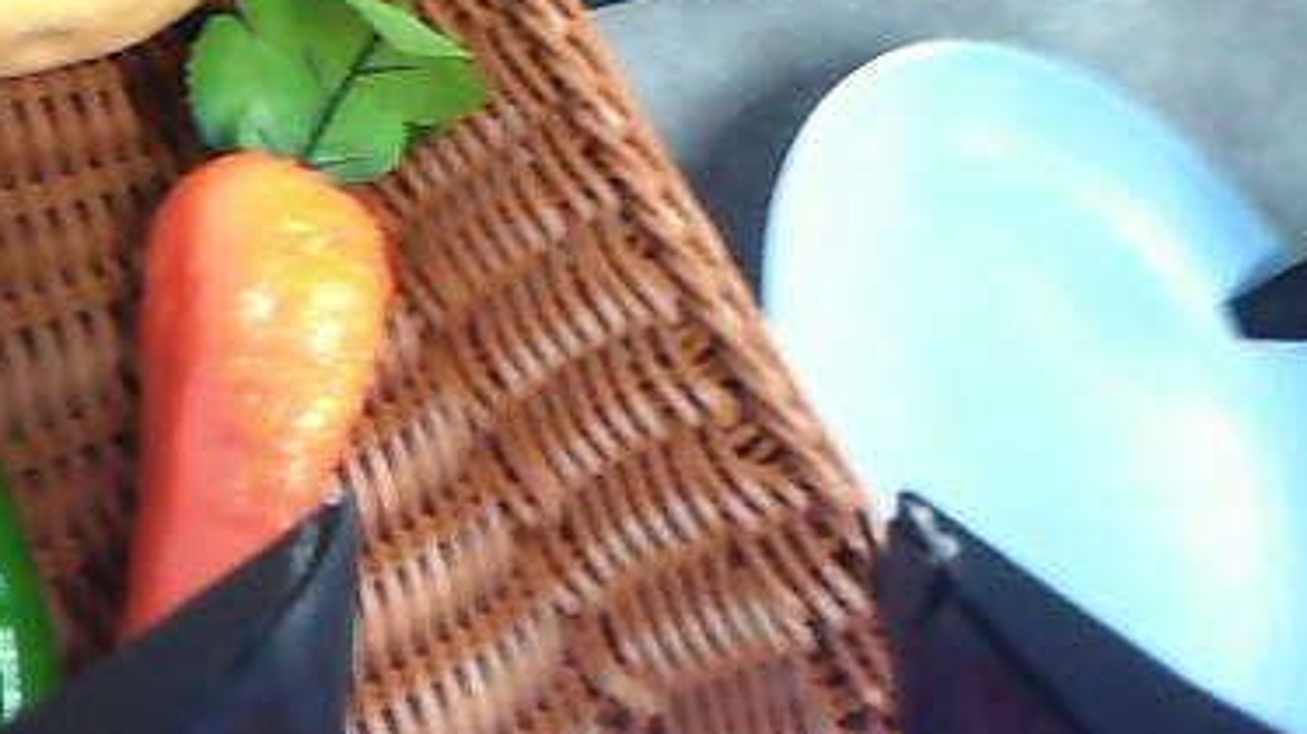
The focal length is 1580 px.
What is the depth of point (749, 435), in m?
0.29
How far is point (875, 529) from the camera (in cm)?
28.4
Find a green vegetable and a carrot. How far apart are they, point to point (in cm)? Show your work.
Green vegetable: at (323, 71), depth ~ 28.2 cm
Carrot: at (267, 260), depth ~ 26.6 cm
Difference in the image plane ~ 3.4 cm
Depth difference = 28.2 - 26.6 = 1.6 cm
Straight-line distance = sqrt(difference in the image plane**2 + depth difference**2) = sqrt(3.4**2 + 1.6**2) = 3.8 cm
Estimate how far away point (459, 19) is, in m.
0.32
